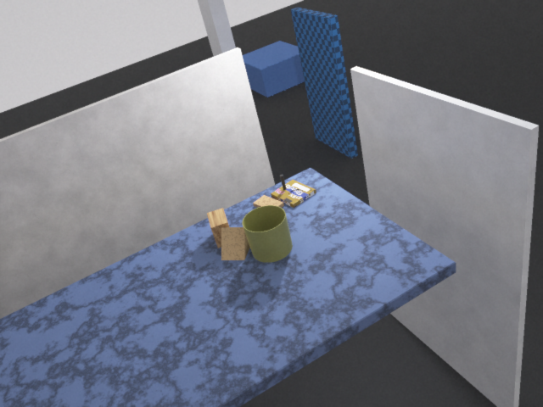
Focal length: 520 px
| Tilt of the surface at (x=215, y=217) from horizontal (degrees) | 0° |
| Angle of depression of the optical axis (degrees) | 33° |
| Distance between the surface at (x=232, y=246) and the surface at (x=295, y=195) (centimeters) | 24.2 cm |
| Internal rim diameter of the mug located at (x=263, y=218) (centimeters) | 9.5 cm |
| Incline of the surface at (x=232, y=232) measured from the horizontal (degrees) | 49° |
